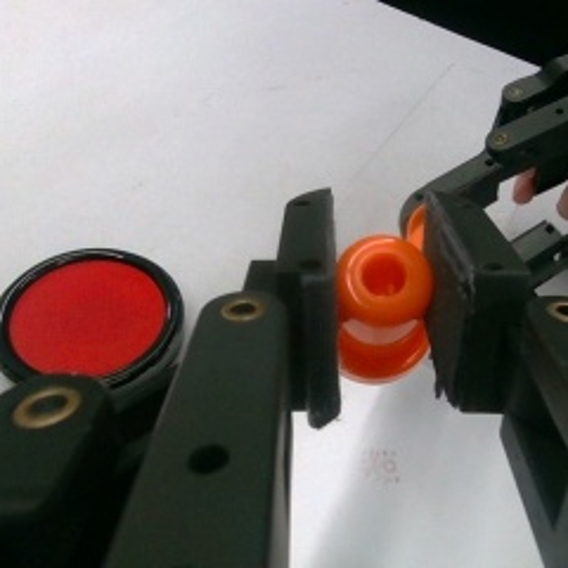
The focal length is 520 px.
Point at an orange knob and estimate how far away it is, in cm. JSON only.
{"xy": [382, 268], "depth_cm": 10.1}
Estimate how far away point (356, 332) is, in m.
0.102
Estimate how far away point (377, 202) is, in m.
0.291
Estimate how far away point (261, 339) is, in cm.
6.9
